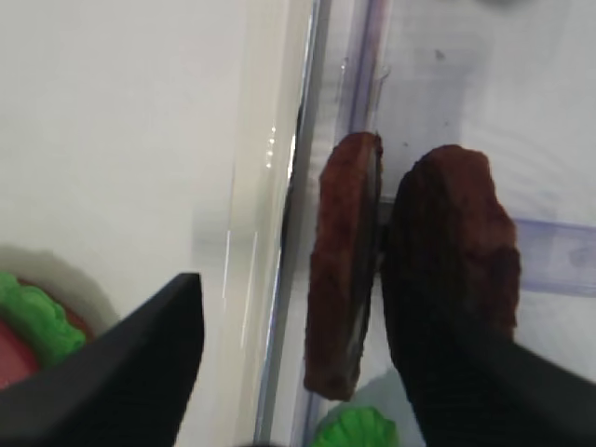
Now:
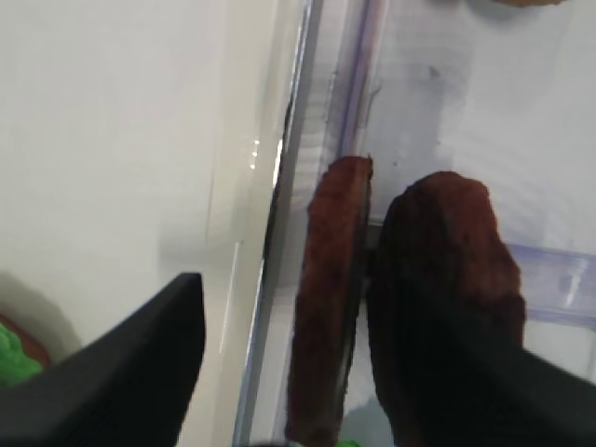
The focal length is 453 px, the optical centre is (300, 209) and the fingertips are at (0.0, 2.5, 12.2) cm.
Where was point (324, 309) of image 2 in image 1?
[335, 263]
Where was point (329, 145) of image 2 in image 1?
[341, 128]
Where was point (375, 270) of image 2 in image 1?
[388, 243]
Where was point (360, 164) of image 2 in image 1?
[367, 137]
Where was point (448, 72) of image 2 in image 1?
[454, 54]
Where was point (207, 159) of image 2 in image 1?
[228, 147]
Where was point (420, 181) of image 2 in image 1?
[426, 155]
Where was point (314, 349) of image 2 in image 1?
[327, 298]
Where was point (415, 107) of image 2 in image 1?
[423, 89]
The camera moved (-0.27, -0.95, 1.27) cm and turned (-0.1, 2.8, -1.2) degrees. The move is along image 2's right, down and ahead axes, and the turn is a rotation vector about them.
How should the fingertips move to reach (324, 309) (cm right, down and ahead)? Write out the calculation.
In image 1: (335, 263)
Lens distortion: small
Corrected for the turn = (335, 263) rotated by (0.1, -2.8, 1.2) degrees = (312, 263)
Parallax in y = 263 - 309 = -46 px
Pixels from centre = 263 - 209 = 54 px
Depth = (focal length * move down - pixels from centre * move ahead) / parallax = (453 * (-0.95) - 54 * 1.27) / (-46) = (-430.35 - 68.58) / (-46) = -498.93 / (-46) = 10.8 cm
Right of the camera = (x - centre x) * depth / focal length = (324 - 300) * 10.8 / 453 = 0.6 cm
Down from the camera = (y - centre y) * depth / focal length = (309 - 209) * 10.8 / 453 = 2.4 cm
From the fingertips = (right, down, depth) - fingertips = (0.6, 2.4, 10.8) - (0.0, 2.5, 12.2) = (0.6, -0.1, -1.4) cm
Between the fingers? yes
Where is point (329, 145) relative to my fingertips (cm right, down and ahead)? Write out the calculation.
In image 1: (341, 128)
Lens distortion: small
Corrected for the turn = (341, 128) rotated by (0.1, -2.8, 1.2) degrees = (320, 128)
Parallax in y = 128 - 145 = -17 px
Pixels from centre = 128 - 209 = -81 px
Depth = (focal length * move down - pixels from centre * move ahead) / parallax = (453 * (-0.95) - (-81) * 1.27) / (-17) = (-430.35 - (-102.87)) / (-17) = -327.48 / (-17) = 19.3 cm
Right of the camera = (x - centre x) * depth / focal length = (329 - 300) * 19.3 / 453 = 1.2 cm
Down from the camera = (y - centre y) * depth / focal length = (145 - 209) * 19.3 / 453 = -2.7 cm
From the fingertips = (right, down, depth) - fingertips = (1.2, -2.7, 19.3) - (0.0, 2.5, 12.2) = (1.2, -5.2, 7.1) cm
Between the fingers? no
